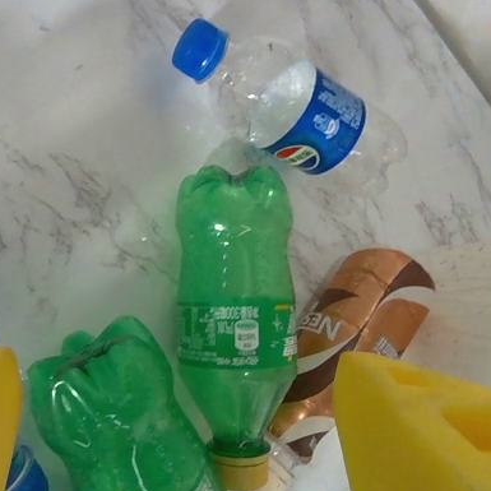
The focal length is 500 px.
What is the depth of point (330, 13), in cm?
38.1
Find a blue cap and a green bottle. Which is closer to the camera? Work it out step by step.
Blue cap: pixel (202, 46), depth ≈ 26.6 cm
Green bottle: pixel (107, 413), depth ≈ 19.8 cm
Compare the depths: 19.8 < 26.6
Closer to the camera: green bottle
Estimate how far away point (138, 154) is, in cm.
27.7
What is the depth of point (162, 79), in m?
0.291
